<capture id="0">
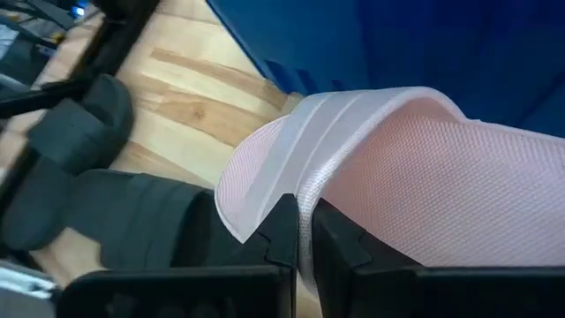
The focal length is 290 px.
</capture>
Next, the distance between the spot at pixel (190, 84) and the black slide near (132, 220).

18.3 centimetres

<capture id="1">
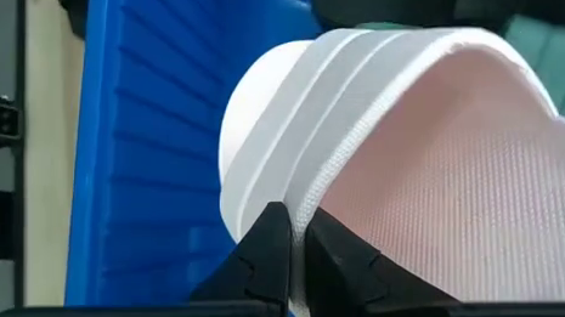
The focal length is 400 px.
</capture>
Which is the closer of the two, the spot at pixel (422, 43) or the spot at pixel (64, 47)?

the spot at pixel (422, 43)

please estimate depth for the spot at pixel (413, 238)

16.2 centimetres

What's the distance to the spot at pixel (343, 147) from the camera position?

9.8 centimetres

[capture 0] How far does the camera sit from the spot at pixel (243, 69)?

33.6 centimetres

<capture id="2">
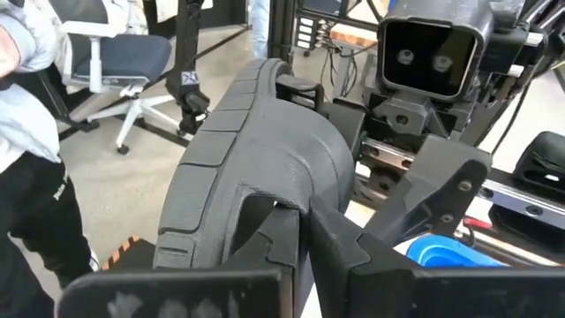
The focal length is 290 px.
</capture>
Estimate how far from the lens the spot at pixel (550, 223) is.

14.7 centimetres

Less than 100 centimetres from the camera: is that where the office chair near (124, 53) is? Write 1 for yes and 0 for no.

0

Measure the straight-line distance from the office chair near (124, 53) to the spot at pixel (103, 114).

58.8 centimetres

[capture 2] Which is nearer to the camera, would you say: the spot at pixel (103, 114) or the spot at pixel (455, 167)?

the spot at pixel (455, 167)

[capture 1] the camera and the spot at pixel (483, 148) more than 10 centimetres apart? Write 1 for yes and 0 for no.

1

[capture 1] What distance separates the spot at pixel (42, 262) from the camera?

51.1 centimetres

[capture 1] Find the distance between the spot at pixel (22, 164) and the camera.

53.8 centimetres

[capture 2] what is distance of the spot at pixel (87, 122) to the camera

207.1 centimetres

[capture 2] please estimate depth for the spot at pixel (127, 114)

205.5 centimetres

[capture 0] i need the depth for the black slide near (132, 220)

24.7 centimetres

